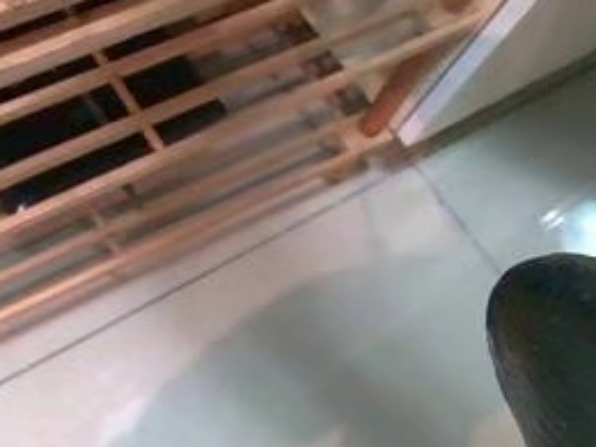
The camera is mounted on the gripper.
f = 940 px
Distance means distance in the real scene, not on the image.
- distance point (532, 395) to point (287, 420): 729 mm.
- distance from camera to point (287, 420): 813 mm.
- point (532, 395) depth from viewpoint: 101 mm.
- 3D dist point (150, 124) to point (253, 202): 199 mm.
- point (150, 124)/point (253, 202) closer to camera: Point (150, 124).
